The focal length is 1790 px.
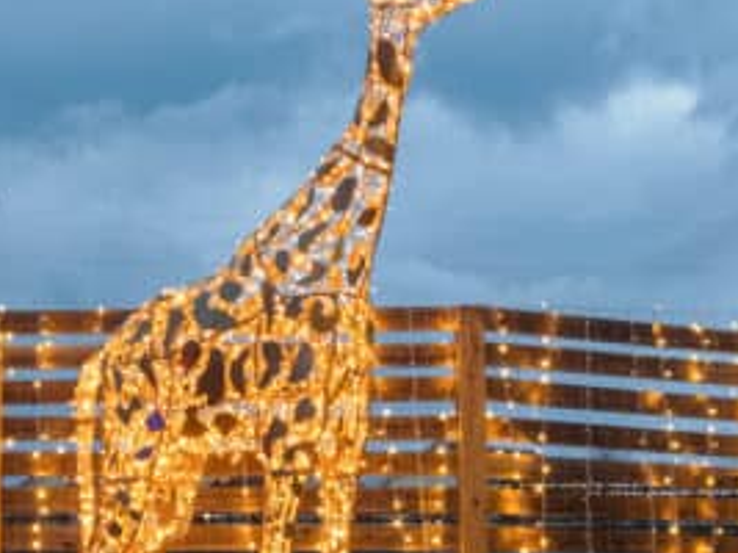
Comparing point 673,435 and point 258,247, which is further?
point 673,435

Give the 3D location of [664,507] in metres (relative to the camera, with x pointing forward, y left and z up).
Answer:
(10.30, -1.68, -1.31)

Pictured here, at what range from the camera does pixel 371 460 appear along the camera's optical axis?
9893 millimetres

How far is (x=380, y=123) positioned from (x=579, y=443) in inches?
101

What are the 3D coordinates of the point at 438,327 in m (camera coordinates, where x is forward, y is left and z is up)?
(9.95, -0.38, -0.28)

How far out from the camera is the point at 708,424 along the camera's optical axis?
10572 millimetres

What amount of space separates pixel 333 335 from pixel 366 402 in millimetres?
362

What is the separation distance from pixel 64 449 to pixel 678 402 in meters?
3.55

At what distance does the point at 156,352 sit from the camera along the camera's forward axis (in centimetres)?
866

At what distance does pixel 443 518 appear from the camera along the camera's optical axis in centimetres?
987

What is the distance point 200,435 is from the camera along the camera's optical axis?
858 centimetres

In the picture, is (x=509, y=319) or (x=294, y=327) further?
(x=509, y=319)

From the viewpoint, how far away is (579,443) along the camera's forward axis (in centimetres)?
1019

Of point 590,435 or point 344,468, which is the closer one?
point 344,468

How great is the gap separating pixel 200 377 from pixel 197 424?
0.75 ft

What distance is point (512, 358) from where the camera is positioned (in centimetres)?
1010

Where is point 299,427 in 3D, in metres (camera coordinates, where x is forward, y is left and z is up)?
(8.45, 0.33, -0.71)

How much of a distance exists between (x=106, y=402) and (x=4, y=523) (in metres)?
1.53

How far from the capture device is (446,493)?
9.87m

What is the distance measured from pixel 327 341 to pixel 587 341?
2.43 m

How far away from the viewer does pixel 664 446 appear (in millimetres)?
10403
